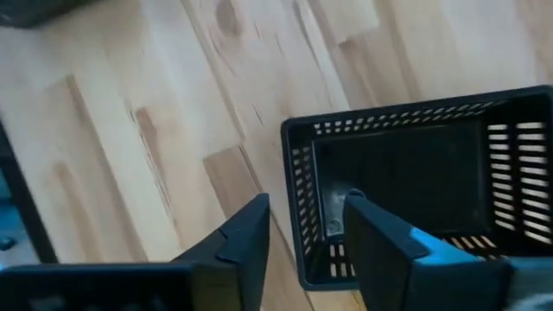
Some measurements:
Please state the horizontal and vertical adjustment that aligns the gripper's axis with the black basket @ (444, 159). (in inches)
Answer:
Move 4.4 inches to the right and 0.8 inches down.
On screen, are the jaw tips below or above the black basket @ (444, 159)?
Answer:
The jaw tips appear below the black basket @ (444, 159) in the picture.
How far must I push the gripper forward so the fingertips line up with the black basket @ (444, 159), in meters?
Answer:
Roughly 0.102 meters ahead of the tips.
